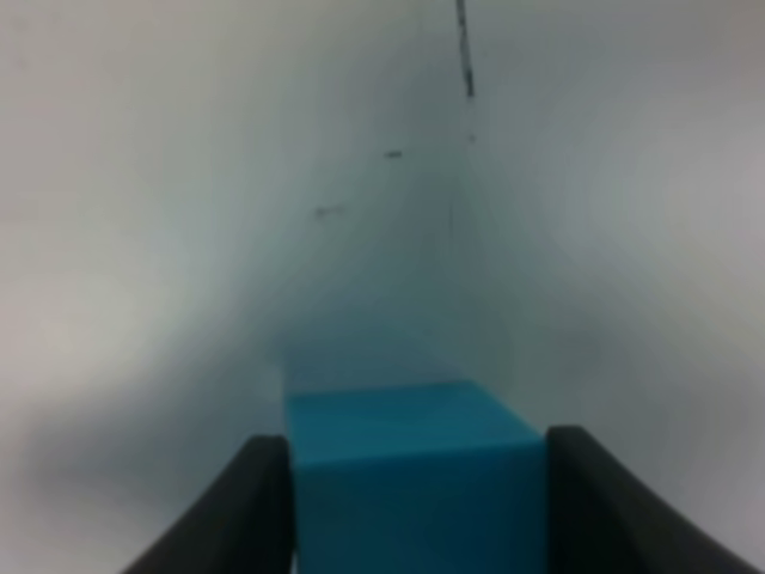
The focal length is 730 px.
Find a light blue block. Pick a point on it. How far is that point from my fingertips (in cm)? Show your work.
Where the fingertips would meet: pixel (399, 469), depth ≈ 12.0 cm
Light blue block: pixel (421, 478), depth ≈ 11.0 cm
Ahead = object depth - fingertip depth = 11.0 - 12.0 = -1.0 cm
Right of the fingertips ≈ 0.3 cm
Down from the fingertips ≈ -0.1 cm
Straight-line distance = √(ahead² + right² + down²) = √((-1.0)² + 0.3² + (-0.1)²) = 1.0 cm
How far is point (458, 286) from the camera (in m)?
0.14
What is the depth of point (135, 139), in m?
0.13
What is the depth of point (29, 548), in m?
0.14
